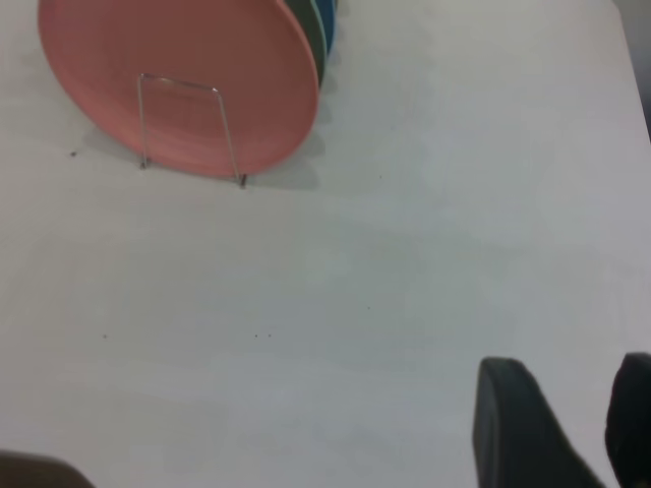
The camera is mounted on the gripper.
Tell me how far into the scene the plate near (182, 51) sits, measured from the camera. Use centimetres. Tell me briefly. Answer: I'd estimate 46.5 cm.
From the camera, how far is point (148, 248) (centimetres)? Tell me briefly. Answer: Approximately 48.0 cm.
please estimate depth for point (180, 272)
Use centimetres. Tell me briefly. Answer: 47.1 cm from the camera.
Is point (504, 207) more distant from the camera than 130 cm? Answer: No
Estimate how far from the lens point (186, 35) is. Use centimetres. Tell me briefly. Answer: Point (186, 35) sits about 45.3 cm away.
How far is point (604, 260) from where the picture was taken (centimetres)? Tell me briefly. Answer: 51.0 cm.
